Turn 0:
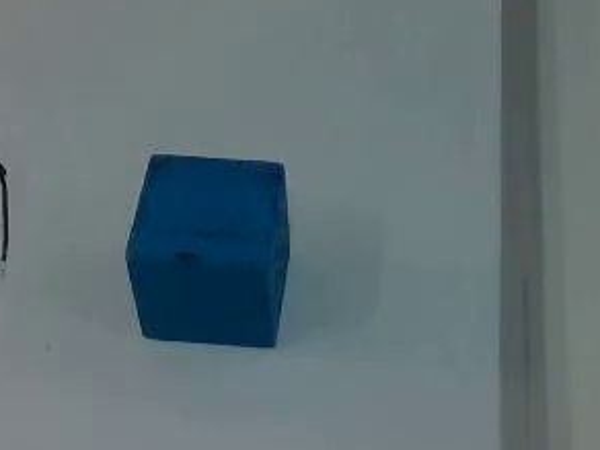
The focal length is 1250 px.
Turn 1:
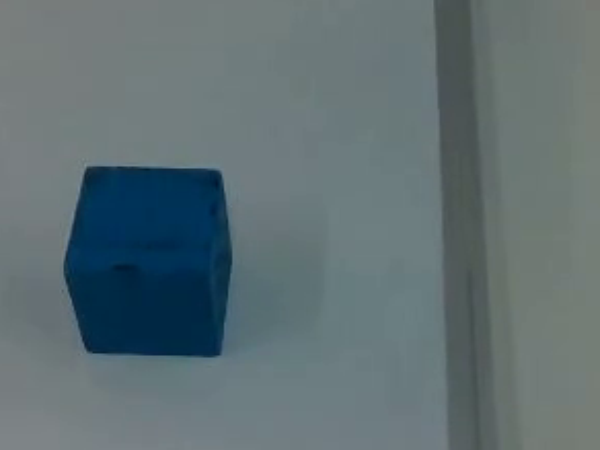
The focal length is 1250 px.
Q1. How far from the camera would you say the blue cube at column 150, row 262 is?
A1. 42.2 centimeters

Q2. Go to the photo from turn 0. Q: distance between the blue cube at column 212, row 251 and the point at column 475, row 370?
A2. 10.6 centimeters

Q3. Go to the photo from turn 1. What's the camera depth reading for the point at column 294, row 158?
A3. 52.6 centimeters

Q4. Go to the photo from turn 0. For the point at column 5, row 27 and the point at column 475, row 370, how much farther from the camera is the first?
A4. 14.3 centimeters

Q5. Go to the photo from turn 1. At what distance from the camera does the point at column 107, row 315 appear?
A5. 44.2 centimeters

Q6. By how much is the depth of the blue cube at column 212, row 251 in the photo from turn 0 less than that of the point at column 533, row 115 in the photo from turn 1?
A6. 11.8 centimeters

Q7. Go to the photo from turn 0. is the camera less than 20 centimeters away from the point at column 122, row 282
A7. Nope

